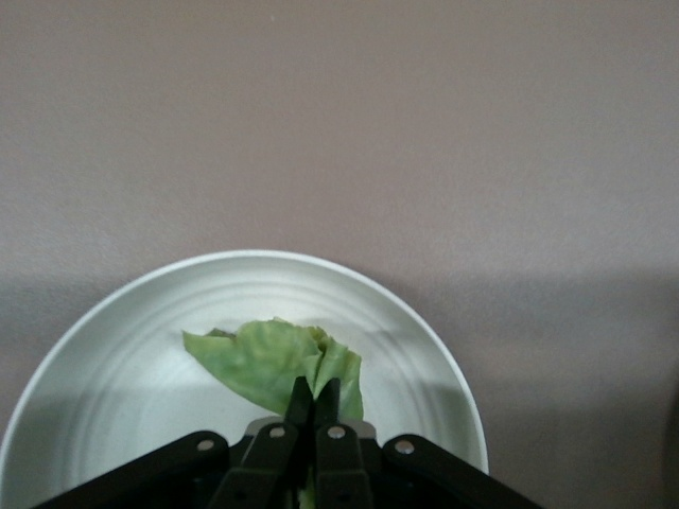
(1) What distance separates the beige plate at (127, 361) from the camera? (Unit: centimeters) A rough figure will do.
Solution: 18 cm
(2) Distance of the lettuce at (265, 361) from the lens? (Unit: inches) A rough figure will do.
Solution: 6 in
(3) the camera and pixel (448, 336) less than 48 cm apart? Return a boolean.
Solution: True
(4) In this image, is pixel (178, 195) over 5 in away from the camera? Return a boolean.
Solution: True
